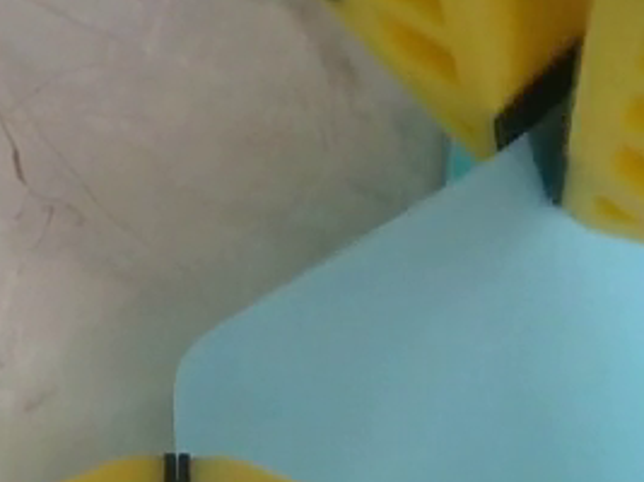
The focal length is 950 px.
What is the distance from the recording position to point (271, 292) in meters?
0.128

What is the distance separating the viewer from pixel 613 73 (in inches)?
3.01

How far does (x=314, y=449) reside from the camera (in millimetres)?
117

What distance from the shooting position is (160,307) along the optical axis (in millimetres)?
120

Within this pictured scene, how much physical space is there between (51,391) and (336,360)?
1.35 inches

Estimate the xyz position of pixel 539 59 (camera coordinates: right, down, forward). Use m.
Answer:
(0.023, -0.020, 0.107)

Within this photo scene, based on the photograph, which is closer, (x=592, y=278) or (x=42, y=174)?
(x=42, y=174)

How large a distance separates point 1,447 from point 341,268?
45 millimetres

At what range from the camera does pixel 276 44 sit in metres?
0.131

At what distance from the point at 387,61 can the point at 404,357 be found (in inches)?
1.41

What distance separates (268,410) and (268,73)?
1.81 inches

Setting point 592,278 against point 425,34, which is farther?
point 592,278

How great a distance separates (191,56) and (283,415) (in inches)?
1.89

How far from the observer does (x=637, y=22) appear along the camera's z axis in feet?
0.222

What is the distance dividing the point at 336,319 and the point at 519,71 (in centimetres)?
3.6

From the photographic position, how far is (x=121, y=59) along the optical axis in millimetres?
120

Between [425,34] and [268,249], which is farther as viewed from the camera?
[268,249]

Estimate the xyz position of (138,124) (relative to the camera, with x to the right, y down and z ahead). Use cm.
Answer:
(-2.4, -1.5, 12.0)

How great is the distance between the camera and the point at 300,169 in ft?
0.431

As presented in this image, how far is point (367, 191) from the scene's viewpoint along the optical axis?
0.137m

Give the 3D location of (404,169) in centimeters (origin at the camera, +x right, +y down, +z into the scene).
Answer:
(1.1, -1.0, 14.0)
